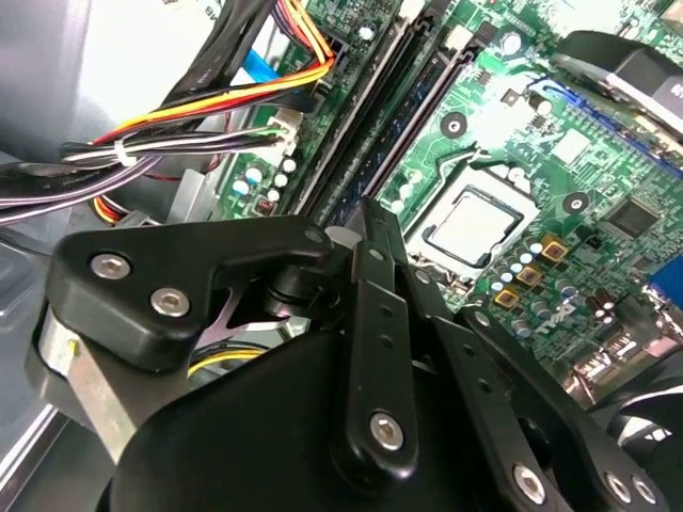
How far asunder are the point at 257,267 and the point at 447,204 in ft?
0.43

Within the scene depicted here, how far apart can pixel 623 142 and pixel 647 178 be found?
0.02m

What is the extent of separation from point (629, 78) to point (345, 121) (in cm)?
10.4

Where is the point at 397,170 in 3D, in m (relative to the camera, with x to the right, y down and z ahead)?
(0.028, -0.040, 0.205)

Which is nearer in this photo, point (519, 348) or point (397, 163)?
point (519, 348)

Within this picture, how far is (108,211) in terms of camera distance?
19.8 cm

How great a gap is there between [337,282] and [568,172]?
0.15 metres

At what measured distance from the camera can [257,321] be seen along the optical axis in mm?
110

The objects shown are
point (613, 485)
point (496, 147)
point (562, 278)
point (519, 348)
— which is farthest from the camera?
point (562, 278)

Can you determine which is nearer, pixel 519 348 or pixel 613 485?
pixel 613 485

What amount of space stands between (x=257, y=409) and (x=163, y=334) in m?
0.02

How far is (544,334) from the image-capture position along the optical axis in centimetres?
25.7

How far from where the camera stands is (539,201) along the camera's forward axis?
21.0cm

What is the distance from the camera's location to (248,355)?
23.3cm

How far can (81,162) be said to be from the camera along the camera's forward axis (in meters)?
0.15

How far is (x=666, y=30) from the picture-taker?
0.544ft

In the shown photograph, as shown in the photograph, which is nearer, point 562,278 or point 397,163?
point 397,163

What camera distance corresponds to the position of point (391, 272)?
12.1 centimetres

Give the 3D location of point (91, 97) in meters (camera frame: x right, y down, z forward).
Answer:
(-0.126, -0.079, 0.212)

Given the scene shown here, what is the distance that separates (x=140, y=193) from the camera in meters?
0.23

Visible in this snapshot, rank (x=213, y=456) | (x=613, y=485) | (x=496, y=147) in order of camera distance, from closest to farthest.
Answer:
1. (x=213, y=456)
2. (x=613, y=485)
3. (x=496, y=147)

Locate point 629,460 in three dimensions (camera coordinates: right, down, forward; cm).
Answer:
(6.2, 4.4, 8.9)

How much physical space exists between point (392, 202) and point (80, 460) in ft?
0.69
